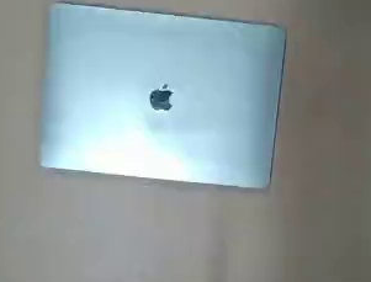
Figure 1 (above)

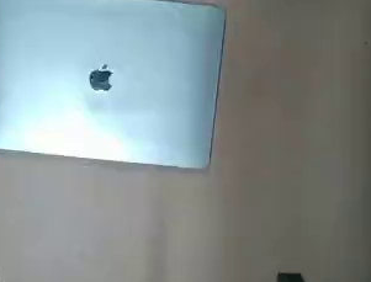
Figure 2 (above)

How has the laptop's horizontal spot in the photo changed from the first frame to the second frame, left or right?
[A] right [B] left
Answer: B
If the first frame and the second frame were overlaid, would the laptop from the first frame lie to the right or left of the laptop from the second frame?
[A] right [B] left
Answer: A
